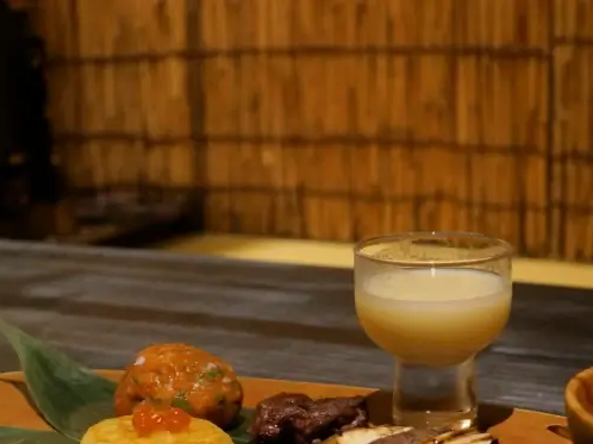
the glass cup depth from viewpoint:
814 mm
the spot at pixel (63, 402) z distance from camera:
850 mm
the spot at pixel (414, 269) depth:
826 mm
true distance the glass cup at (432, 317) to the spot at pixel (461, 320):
12 mm
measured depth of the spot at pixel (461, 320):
817 mm
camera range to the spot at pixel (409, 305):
812 mm
